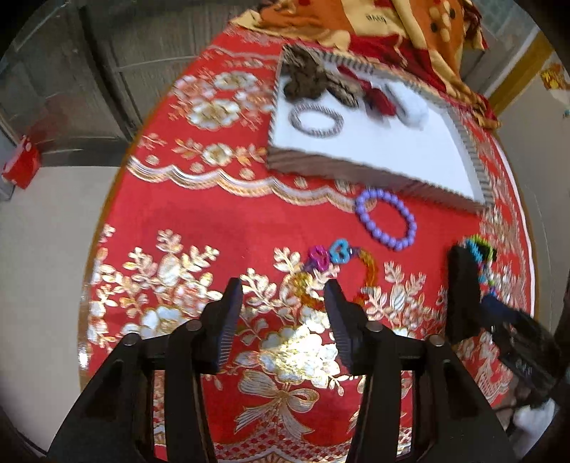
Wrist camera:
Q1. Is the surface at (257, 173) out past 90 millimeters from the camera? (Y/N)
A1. Y

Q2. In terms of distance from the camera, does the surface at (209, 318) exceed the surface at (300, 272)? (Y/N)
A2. N

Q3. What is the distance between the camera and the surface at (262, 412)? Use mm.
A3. Looking through the camera, the surface at (262, 412) is about 139 millimeters away.

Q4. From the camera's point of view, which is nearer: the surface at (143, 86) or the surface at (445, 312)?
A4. For the surface at (143, 86) versus the surface at (445, 312), closer to the camera is the surface at (445, 312).

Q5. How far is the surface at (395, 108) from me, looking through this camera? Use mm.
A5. From where the picture was taken, the surface at (395, 108) is about 260 millimeters away.

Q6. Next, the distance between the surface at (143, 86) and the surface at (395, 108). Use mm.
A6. The distance from the surface at (143, 86) to the surface at (395, 108) is 1052 millimeters.

